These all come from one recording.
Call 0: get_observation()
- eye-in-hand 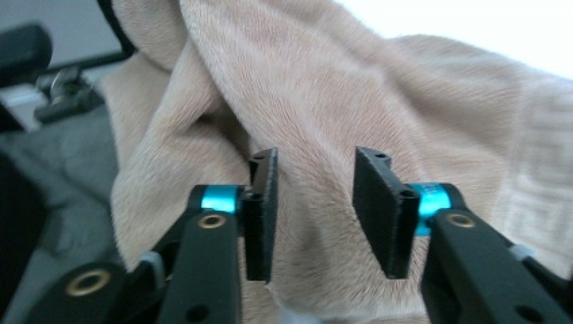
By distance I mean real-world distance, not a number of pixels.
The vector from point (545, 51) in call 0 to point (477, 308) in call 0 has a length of 326 mm.
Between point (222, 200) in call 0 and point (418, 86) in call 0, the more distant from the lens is point (418, 86) in call 0.
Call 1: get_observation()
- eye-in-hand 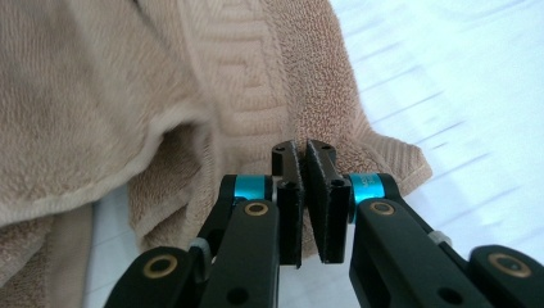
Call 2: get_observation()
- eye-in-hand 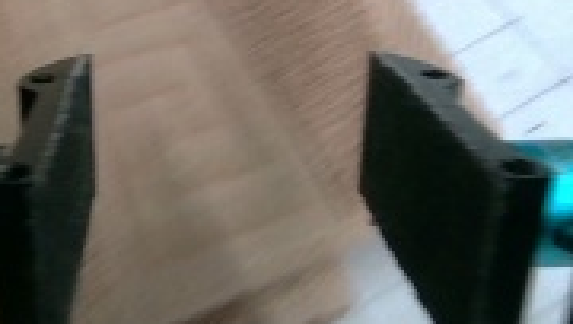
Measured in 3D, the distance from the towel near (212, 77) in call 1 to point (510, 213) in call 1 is 153 mm.
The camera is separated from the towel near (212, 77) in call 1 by 134 mm.
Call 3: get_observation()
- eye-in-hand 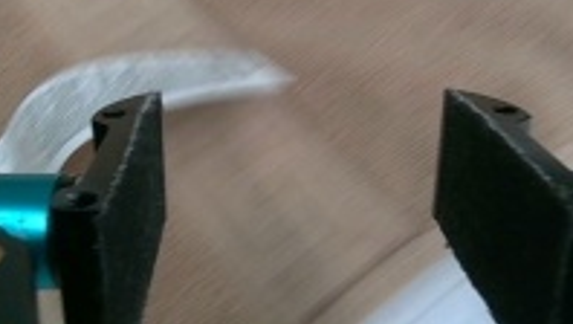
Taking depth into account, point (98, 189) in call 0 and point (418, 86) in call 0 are 336 mm apart.
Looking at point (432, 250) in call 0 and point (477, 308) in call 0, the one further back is point (432, 250) in call 0.
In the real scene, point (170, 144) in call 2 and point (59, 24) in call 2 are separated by 45 mm, point to point.
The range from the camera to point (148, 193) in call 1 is 116 mm.
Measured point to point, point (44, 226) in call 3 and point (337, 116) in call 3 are 126 mm apart.
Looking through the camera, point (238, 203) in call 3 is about 178 mm away.
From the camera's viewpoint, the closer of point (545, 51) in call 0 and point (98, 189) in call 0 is point (545, 51) in call 0.
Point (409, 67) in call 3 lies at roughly 199 mm from the camera.
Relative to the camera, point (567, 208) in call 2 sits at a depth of 82 mm.
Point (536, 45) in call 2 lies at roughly 185 mm from the camera.
